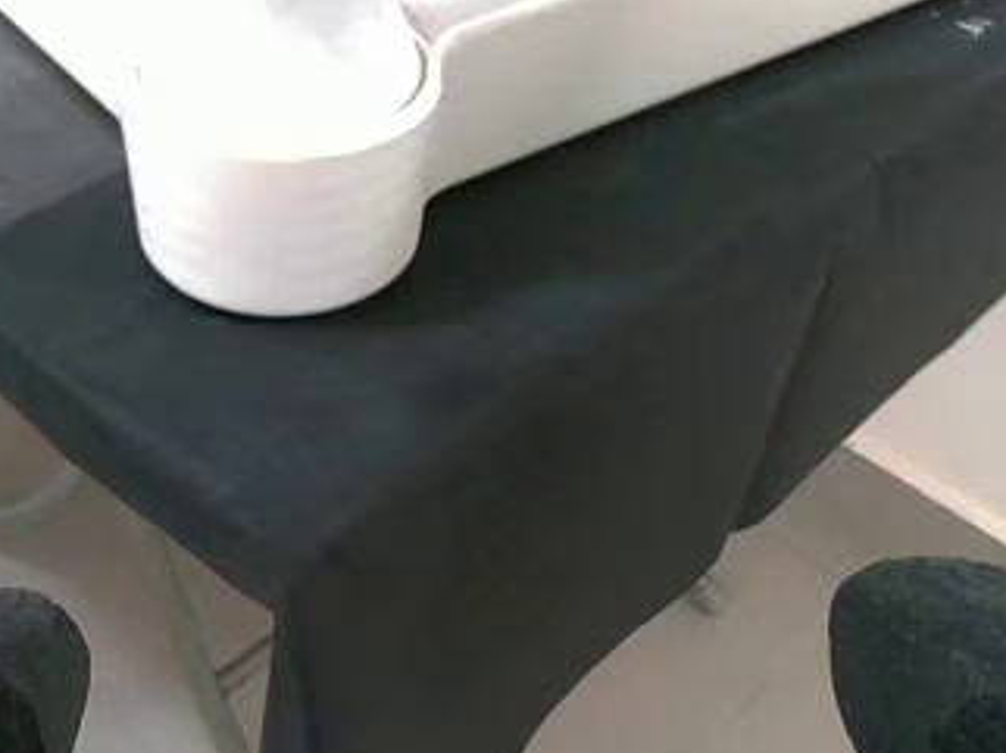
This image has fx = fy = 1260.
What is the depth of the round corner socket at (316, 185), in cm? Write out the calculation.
True size ≈ 5.6 cm
Endpoints: (135, 206), (430, 172)
Size in pixels = √((430 − 135)² + (206 − 172)²) = 297 px
Depth = focal length × true size / size in pixels = 1260 × 5.6 / 297 = 23.8 cm
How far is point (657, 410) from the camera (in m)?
0.279
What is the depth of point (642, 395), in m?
0.271
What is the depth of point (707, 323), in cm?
27.8
